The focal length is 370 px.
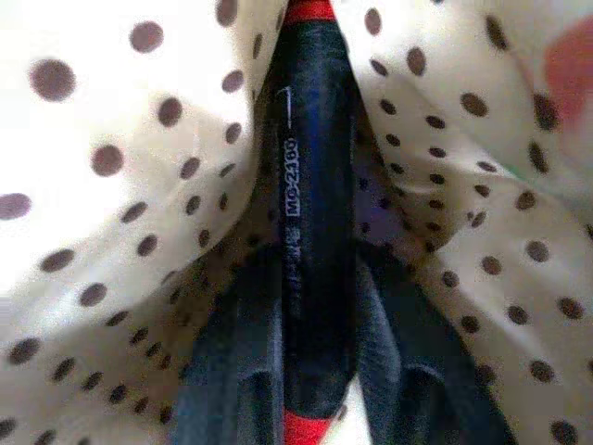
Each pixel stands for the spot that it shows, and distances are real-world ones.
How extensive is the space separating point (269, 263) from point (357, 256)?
0.070 feet

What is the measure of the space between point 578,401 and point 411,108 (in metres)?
0.063

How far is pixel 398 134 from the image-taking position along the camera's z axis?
0.285ft

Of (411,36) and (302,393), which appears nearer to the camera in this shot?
(411,36)

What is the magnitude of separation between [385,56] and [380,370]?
0.061 meters

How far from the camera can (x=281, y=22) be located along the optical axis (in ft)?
0.239

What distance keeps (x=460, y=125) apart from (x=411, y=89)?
0.040 feet

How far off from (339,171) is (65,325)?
0.061 metres

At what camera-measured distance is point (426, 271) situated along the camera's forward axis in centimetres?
9.6

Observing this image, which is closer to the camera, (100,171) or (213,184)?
(100,171)

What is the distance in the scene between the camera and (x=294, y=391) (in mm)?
89

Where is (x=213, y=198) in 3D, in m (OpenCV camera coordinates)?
(-0.017, -0.005, 0.082)

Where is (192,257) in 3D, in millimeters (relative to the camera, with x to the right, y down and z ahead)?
(-23, 8, 85)

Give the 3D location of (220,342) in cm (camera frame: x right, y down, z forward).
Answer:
(-1.2, 2.1, 6.4)

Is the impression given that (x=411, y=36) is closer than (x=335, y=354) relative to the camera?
Yes

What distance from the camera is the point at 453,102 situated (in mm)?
64

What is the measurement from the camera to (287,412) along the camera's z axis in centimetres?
9.0

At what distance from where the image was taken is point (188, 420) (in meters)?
0.055

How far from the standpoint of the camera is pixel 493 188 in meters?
0.080

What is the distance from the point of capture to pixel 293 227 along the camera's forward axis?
84 mm

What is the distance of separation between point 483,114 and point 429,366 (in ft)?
0.144
